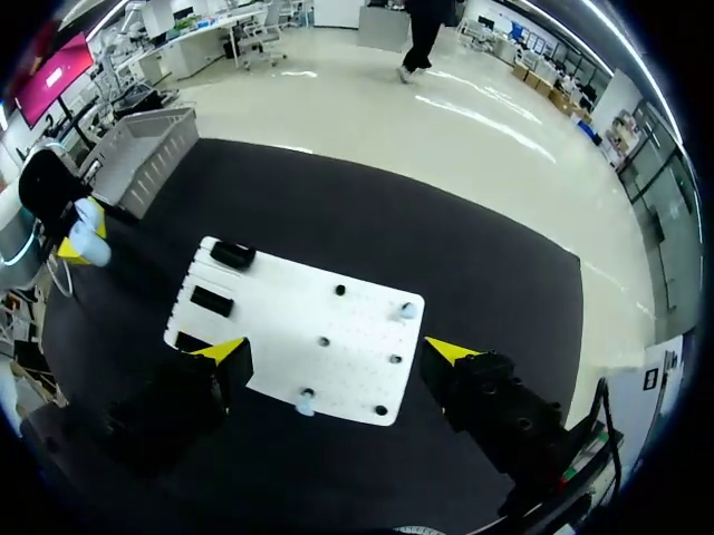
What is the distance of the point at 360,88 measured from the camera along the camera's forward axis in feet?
5.84

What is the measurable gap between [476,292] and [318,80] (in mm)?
2435

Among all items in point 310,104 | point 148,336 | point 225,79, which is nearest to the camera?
point 148,336

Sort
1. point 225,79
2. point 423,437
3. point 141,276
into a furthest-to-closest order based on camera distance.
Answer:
point 225,79 → point 141,276 → point 423,437

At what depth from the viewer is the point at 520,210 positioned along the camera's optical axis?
125.5cm

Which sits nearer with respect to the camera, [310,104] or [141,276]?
[141,276]

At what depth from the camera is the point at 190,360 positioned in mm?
60

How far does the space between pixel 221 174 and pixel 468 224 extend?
396 mm

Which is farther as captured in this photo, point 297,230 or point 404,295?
point 297,230

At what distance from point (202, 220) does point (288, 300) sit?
0.596 ft

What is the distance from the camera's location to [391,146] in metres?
1.44

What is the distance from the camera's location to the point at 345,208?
0.31m

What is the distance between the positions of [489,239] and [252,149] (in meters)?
0.41

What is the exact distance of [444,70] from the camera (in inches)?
86.31

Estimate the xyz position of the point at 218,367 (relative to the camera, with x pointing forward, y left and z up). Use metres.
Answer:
(0.064, 0.041, -0.035)

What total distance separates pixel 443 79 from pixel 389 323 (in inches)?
122.03

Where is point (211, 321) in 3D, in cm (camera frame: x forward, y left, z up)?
(24.3, 15.7, -7.3)

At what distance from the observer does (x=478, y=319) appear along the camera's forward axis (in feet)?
0.86

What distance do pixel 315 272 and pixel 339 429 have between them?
185 millimetres

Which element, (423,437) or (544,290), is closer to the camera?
(423,437)

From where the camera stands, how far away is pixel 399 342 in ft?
0.81

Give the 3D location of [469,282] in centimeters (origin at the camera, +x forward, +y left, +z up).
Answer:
(28.1, -16.6, -3.0)

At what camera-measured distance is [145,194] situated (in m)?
0.29
